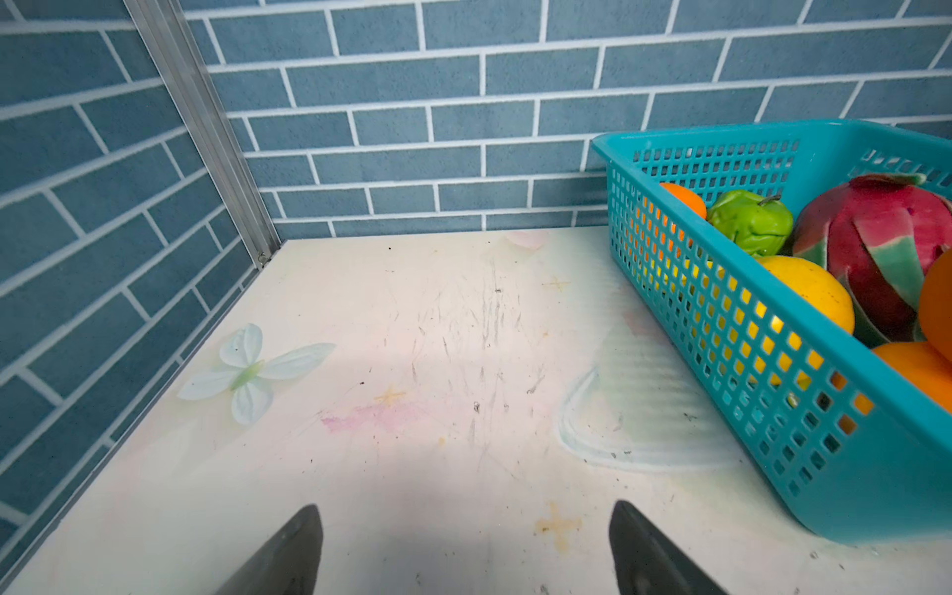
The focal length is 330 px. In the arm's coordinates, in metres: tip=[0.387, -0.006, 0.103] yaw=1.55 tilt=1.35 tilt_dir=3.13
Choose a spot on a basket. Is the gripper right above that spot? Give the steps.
Basket: pixel (722, 137)
Going straight down, the gripper lands: below the image
Error right in the image ≈ 0.262 m
Error up in the image ≈ 0.326 m
Image right, in the arm's axes = (cos(yaw), sin(yaw)) = (cos(1.55), sin(1.55)) = (0.021, 1.000)
Image up, in the arm's axes = (-sin(yaw), cos(yaw)) = (-1.000, 0.021)
Move = error right × image right + error up × image up = 0.262 × (0.021, 1.000) + 0.326 × (-1.000, 0.021) = (-0.320, 0.269) m
New position = tip + move = (0.387, -0.006) + (-0.320, 0.269) = (0.067, 0.263) m
Distance to move = √((-0.320)² + 0.269²) = 0.418 m
Lined up (within 0.02 m)? 0.418 ≥ 0.02, so no
